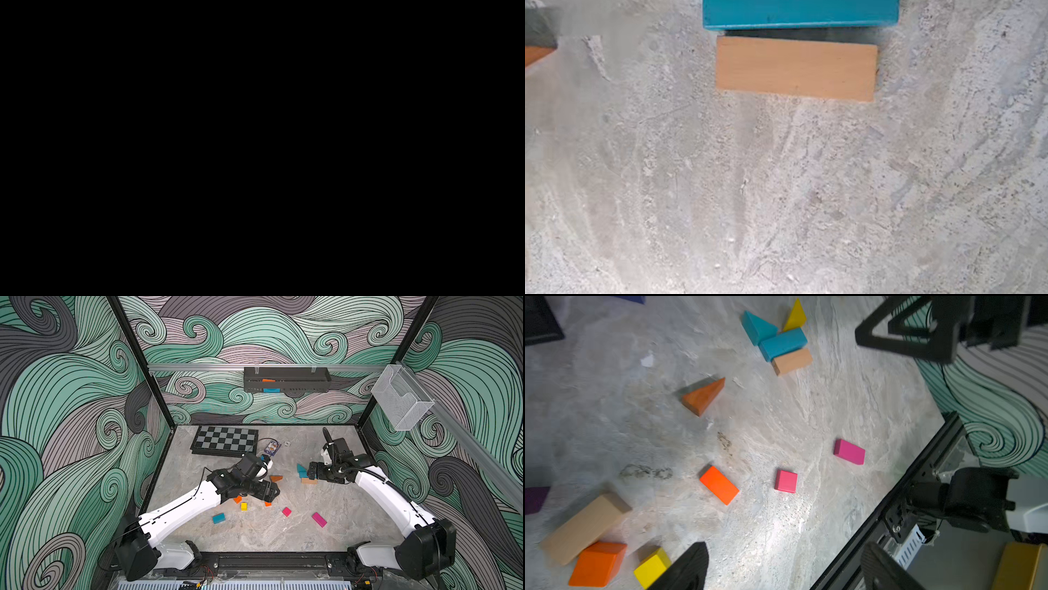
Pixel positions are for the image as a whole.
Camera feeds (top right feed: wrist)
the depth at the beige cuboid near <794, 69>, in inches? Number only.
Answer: 8.7
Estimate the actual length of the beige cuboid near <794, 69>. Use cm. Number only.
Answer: 7.4
